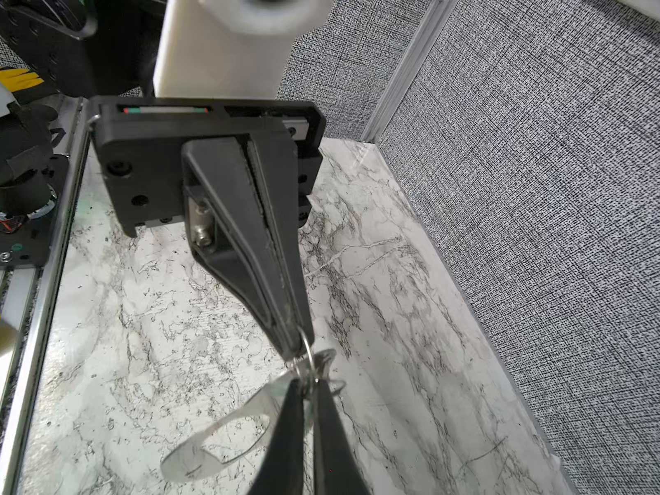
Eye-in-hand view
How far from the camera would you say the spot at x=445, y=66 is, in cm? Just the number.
68.4
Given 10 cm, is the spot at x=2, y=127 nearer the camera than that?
No.
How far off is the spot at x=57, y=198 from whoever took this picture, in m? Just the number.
0.386
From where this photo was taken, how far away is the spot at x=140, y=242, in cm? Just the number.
41.4
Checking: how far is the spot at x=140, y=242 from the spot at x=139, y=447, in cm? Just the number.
25.8
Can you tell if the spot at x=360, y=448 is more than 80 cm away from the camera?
No.
